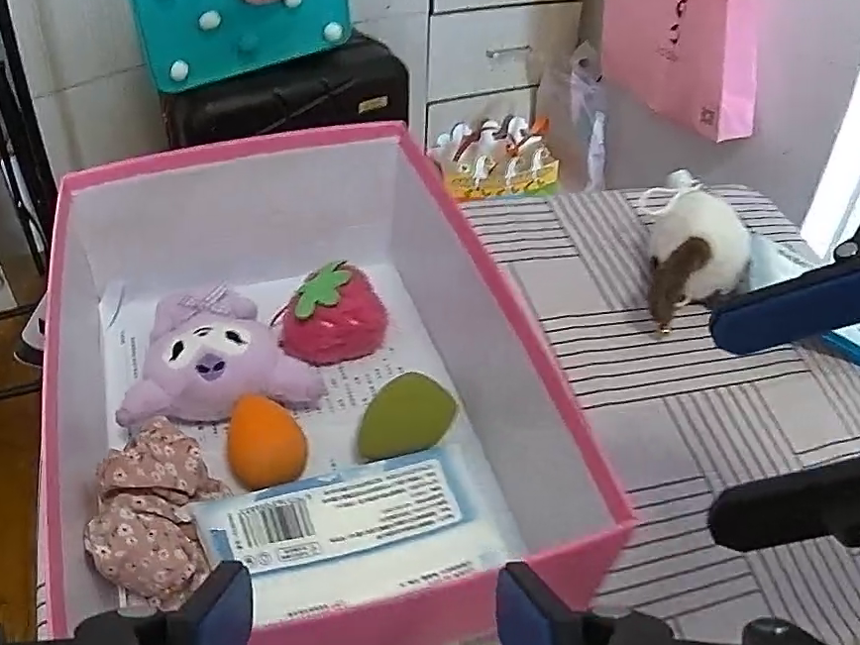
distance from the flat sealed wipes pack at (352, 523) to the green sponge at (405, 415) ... 2.6 inches
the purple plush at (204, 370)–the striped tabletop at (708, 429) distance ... 11.5 inches
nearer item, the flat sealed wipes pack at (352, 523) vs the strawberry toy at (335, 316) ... the flat sealed wipes pack
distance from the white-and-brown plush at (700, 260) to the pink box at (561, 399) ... 8.6 inches
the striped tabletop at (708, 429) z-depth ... 16.1 inches
